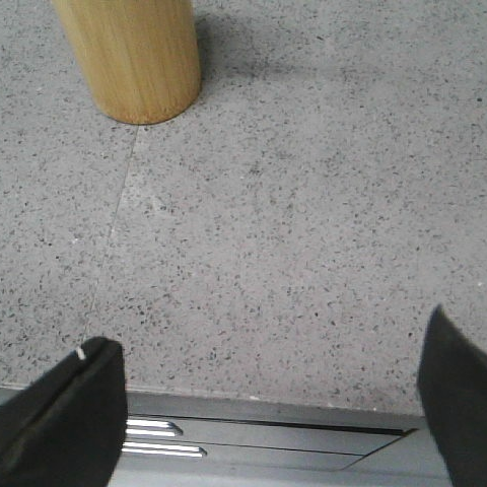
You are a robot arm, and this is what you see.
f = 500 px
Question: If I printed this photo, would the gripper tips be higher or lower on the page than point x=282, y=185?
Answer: lower

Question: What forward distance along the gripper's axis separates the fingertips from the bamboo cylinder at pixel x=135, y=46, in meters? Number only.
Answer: 0.210

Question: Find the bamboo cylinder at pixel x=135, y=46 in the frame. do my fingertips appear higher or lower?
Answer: lower

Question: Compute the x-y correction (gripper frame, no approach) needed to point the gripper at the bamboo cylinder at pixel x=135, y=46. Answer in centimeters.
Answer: left: 7.6; up: 6.9

